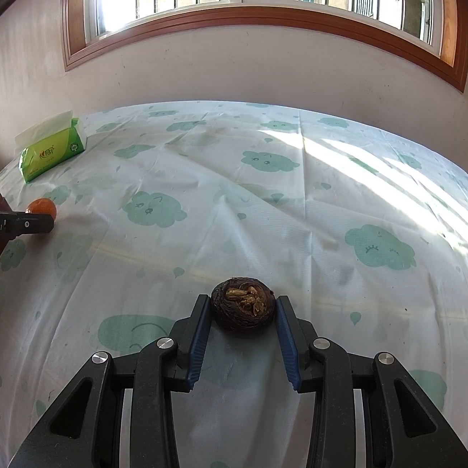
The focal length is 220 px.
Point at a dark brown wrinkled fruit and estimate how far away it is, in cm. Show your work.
Pixel: (241, 302)
Opposite edges: (211, 306), (274, 306)
Span in the image = 274 - 211 = 63 px
Physical span ~ 3.3 cm
Distance = focal length * physical span / span in the image = 220 * 3.3 / 63 = 11.5 cm
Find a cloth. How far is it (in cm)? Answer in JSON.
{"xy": [385, 247], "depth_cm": 15.6}
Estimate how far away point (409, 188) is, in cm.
22.3
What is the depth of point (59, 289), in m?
0.13
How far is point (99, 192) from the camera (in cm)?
20.4
